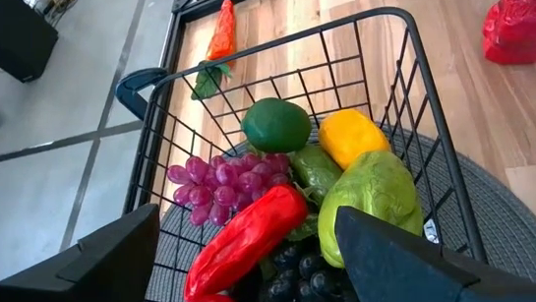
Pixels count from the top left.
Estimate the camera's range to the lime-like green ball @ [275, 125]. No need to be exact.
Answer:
Somewhere near 11 in.
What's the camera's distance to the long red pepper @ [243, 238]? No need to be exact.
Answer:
It's roughly 10 in from the lens.
